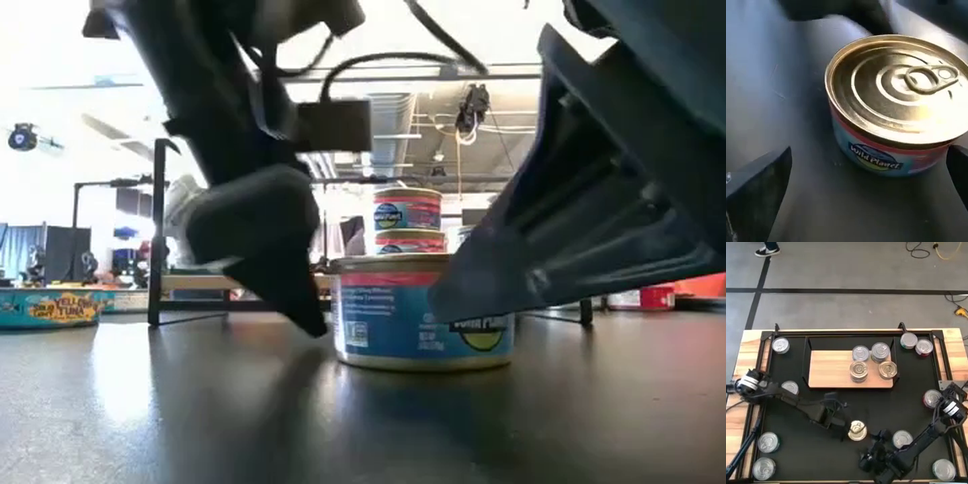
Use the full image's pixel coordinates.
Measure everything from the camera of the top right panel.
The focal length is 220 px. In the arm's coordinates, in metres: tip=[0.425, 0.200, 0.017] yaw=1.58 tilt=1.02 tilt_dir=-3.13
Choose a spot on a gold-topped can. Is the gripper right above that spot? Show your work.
Gold-topped can: pixel (905, 101)
Going straight down, the gripper lands at: (875, 158)
Offset right in the image ≈ 0.015 m
Offset up in the image ≈ 0.022 m
Image right, in the arm's axes = (cos(yaw), sin(yaw)) = (cos(1.58), sin(1.58)) = (-0.009, 1.000)
Image up, in the arm's axes = (-sin(yaw), cos(yaw)) = (-1.000, -0.009)
Move = offset right × image right + offset up × image up = 0.015 × (-0.009, 1.000) + 0.022 × (-1.000, -0.009) = (-0.022, 0.015) m
New position = tip + move = (0.425, 0.200) + (-0.022, 0.015) = (0.403, 0.215) m
Distance to move = √((-0.022)² + 0.015²) = 0.027 m
Lined up (within 0.02 m)? 0.027 ≥ 0.02, so no
